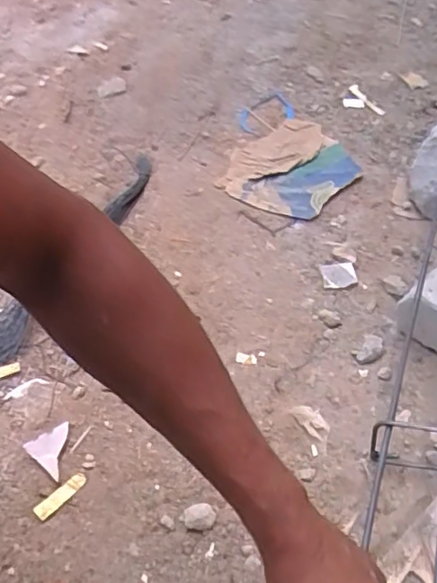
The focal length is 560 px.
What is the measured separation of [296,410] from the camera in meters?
0.60

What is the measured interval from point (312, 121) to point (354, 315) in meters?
0.39

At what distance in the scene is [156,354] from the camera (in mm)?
337

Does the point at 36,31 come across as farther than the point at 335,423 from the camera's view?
Yes

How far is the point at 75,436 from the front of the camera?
60.7 cm

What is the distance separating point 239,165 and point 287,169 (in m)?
0.07

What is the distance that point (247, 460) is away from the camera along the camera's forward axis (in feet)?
1.18

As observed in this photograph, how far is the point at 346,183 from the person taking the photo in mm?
822

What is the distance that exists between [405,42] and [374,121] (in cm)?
21.6

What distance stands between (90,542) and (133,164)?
1.858ft

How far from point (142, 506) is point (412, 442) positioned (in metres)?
0.28

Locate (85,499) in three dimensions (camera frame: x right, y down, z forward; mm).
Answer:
(-134, 211, 565)

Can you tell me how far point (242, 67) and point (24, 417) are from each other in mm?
736

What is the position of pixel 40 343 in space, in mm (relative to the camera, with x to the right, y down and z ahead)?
(-215, 63, 687)

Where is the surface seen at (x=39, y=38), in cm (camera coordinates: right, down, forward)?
(-36.8, -51.9, 120.3)

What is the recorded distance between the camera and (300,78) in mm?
1013

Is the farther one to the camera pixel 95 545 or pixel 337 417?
pixel 337 417

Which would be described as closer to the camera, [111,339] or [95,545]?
[111,339]

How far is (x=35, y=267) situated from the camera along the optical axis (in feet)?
1.02

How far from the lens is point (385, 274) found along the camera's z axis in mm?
713

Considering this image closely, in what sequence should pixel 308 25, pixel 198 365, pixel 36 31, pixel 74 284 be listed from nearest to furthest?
pixel 74 284 → pixel 198 365 → pixel 308 25 → pixel 36 31

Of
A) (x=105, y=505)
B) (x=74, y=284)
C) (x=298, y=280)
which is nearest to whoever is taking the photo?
(x=74, y=284)

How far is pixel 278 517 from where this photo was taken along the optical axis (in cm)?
36.2
